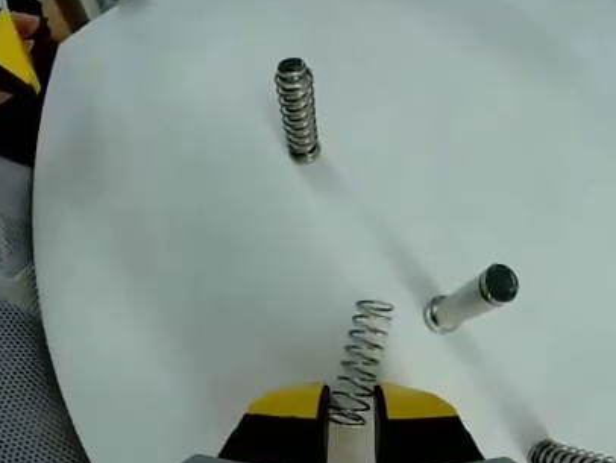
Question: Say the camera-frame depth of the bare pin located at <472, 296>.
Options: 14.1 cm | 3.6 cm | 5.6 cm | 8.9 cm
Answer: 8.9 cm

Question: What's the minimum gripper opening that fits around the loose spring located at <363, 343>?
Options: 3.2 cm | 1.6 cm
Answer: 1.6 cm

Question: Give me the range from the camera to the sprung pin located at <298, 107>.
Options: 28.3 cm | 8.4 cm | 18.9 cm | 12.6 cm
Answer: 12.6 cm

